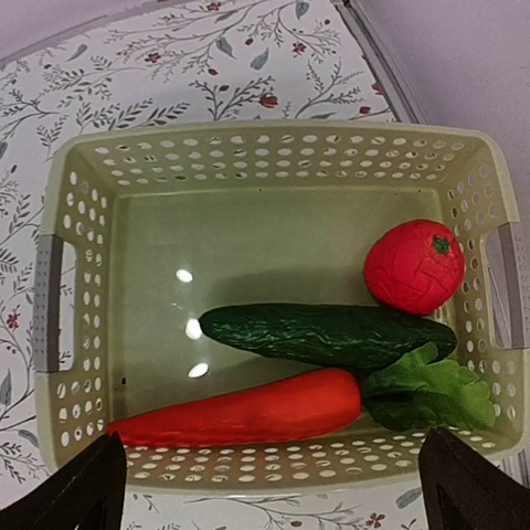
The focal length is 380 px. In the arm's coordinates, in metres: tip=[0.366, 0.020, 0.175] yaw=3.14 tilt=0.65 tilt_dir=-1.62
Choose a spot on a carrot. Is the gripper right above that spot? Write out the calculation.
Carrot: pixel (314, 403)
Going straight down, the gripper lands at: (264, 393)
Offset right in the image ≈ 0.030 m
Offset up in the image ≈ -0.007 m
Image right, in the arm's axes = (cos(yaw), sin(yaw)) = (cos(3.14), sin(3.14)) = (-1.000, 0.002)
Image up, in the arm's axes = (-sin(yaw), cos(yaw)) = (-0.002, -1.000)
Move = offset right × image right + offset up × image up = 0.030 × (-1.000, 0.002) + (-0.007) × (-0.002, -1.000) = (-0.030, 0.007) m
Goal = tip + move = (0.366, 0.020) + (-0.030, 0.007) = (0.336, 0.027) m
Length of the move = √((-0.030)² + 0.007²) = 0.031 m
Lined up (within 0.02 m)? 0.031 ≥ 0.02, so no
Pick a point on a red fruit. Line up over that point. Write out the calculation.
Red fruit: pixel (414, 265)
Going straight down, the gripper lands at: (264, 393)
Offset right in the image ≈ 0.091 m
Offset up in the image ≈ 0.073 m
Image right, in the arm's axes = (cos(yaw), sin(yaw)) = (cos(3.14), sin(3.14)) = (-1.000, 0.002)
Image up, in the arm's axes = (-sin(yaw), cos(yaw)) = (-0.002, -1.000)
Move = offset right × image right + offset up × image up = 0.091 × (-1.000, 0.002) + 0.073 × (-0.002, -1.000) = (-0.091, -0.073) m
Goal = tip + move = (0.366, 0.020) + (-0.091, -0.073) = (0.275, -0.053) m
Length of the move = √((-0.091)² + (-0.073)²) = 0.117 m
Already lined up (within 0.02 m)? 0.117 ≥ 0.02, so no
